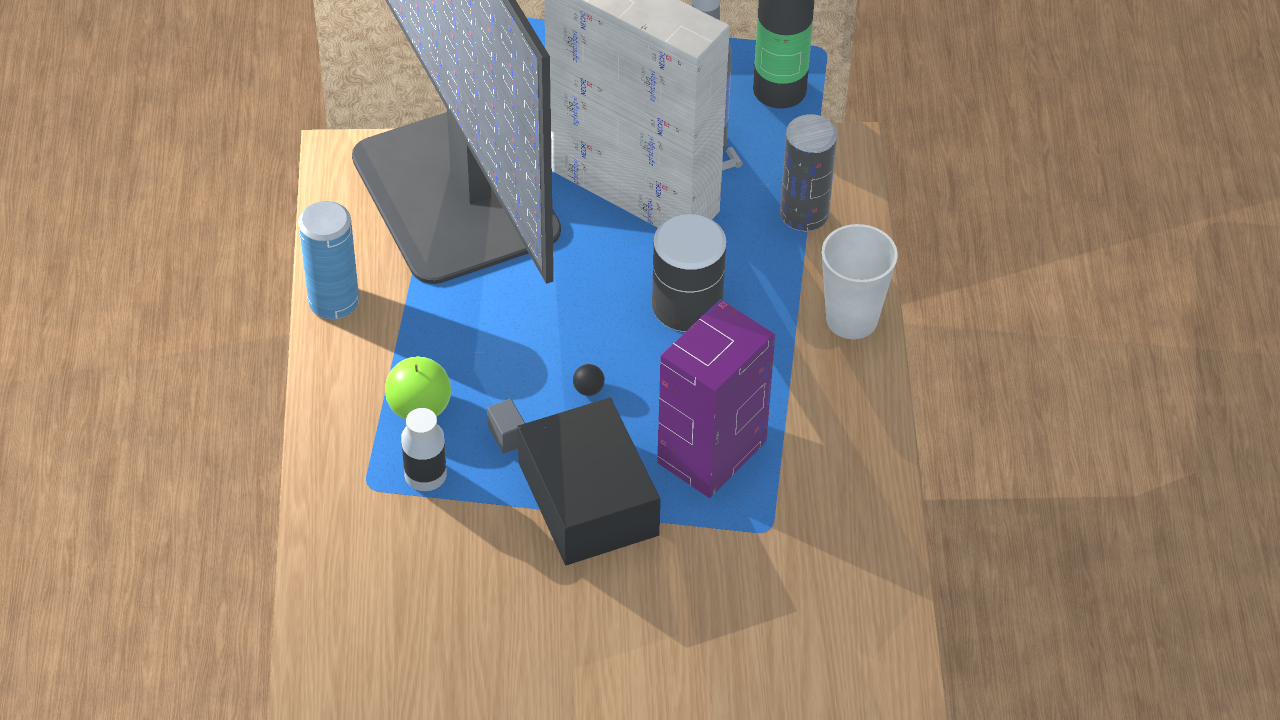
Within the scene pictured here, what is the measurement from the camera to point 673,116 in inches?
112.85

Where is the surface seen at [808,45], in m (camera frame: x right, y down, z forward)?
(0.184, -0.343, 3.072)

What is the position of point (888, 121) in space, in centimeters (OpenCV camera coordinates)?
(36.9, -35.4, 417.6)

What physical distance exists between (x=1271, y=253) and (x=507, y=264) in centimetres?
147.8

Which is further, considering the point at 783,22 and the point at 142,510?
the point at 142,510

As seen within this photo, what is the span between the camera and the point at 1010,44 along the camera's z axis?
427.8 cm

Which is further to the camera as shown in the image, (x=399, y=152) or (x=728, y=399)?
(x=399, y=152)

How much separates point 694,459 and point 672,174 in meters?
0.34

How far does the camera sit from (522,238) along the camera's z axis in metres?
2.82

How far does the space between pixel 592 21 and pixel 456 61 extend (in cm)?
14.3

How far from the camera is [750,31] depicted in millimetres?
3468

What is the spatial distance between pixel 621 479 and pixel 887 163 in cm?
149.8

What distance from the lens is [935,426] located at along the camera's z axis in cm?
382.8

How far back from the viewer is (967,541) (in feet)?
12.18

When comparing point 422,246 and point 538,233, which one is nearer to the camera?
point 538,233

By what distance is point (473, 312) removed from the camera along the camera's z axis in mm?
2942

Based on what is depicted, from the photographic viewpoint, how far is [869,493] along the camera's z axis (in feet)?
9.21
